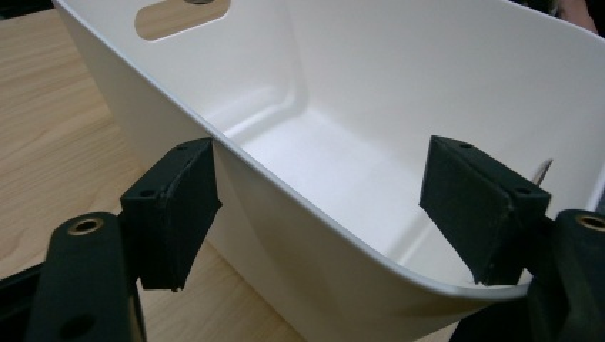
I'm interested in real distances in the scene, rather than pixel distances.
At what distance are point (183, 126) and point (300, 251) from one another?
0.067m

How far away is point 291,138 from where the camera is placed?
28.6 cm

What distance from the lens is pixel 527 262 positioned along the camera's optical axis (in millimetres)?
74

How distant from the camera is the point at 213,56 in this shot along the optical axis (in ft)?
0.891

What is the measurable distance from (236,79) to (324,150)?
107 millimetres

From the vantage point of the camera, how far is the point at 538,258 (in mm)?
70

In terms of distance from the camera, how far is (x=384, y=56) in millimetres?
258

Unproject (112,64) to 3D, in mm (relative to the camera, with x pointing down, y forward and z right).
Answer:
(-53, 153, -95)

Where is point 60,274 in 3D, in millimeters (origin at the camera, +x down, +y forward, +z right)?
(19, 56, -44)

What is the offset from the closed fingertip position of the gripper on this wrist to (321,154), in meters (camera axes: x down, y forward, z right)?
(-0.010, 0.170, 0.012)

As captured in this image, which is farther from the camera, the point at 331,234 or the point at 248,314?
the point at 248,314

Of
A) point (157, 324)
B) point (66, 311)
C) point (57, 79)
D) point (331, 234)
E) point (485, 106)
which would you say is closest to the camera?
point (66, 311)

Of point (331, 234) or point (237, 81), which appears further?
point (237, 81)

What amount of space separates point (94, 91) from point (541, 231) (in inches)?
14.98

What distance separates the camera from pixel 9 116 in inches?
11.35

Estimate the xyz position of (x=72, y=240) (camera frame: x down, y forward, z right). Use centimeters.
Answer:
(1.4, 6.4, -4.8)

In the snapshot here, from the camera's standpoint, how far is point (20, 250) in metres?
0.213

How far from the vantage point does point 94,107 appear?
12.03 inches

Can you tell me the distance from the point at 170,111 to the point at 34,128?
24.9 cm

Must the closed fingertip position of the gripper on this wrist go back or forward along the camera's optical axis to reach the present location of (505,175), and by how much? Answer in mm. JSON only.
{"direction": "back", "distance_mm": 29}

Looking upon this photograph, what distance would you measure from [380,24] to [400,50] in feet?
0.087

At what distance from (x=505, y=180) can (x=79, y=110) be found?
1.168 feet

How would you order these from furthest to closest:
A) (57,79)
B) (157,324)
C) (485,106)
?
(57,79) > (485,106) > (157,324)

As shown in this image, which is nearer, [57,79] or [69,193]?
[69,193]

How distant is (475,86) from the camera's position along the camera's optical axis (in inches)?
9.01

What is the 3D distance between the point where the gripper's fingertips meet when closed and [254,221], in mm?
37

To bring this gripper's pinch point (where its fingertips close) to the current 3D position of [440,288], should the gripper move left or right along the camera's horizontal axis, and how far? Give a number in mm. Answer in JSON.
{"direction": "right", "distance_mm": 26}
